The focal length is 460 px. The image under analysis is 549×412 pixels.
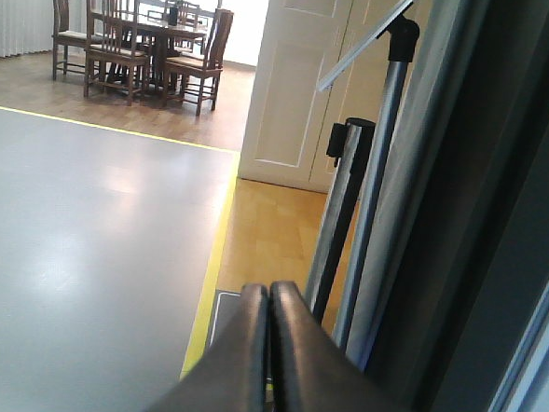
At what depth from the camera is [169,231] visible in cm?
216.9

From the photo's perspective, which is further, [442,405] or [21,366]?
[21,366]

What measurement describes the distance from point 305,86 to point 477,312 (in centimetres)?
252.3

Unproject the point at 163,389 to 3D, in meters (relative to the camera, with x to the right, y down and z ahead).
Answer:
(-0.302, 0.497, 1.272)

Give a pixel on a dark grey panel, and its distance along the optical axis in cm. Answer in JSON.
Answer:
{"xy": [524, 232], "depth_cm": 28.0}

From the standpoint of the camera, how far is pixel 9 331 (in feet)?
4.606

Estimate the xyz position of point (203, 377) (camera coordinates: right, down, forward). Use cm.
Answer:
(-1.2, 2.8, 7.6)

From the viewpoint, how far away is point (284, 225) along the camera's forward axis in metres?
2.390

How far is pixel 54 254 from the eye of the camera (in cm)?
181.4

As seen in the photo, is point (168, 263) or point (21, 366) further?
point (168, 263)

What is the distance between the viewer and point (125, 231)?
2089 millimetres

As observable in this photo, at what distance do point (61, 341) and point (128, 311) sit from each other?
24.1 cm

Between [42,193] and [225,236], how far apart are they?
0.929 m

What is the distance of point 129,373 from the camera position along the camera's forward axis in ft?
4.473

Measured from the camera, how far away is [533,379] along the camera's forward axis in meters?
0.290

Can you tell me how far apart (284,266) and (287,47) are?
131.7 cm

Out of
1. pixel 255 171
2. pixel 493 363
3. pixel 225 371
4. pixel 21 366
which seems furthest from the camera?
pixel 255 171

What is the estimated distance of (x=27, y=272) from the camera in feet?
5.518
